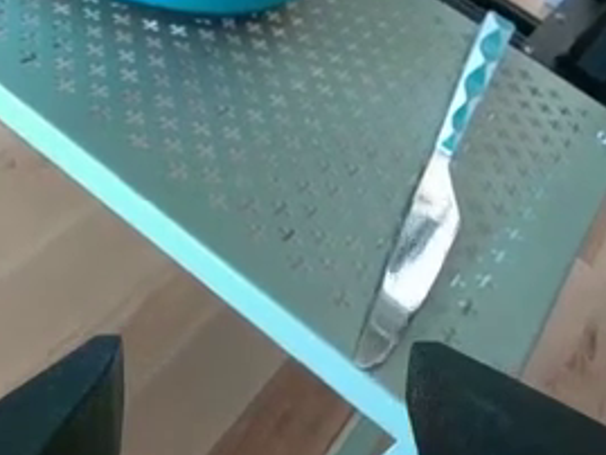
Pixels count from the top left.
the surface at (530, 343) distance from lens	24 cm
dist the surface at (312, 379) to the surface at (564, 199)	16 cm
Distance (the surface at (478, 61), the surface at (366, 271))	14 cm
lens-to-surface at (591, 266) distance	55 cm
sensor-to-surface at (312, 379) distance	39 cm
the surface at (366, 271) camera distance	23 cm
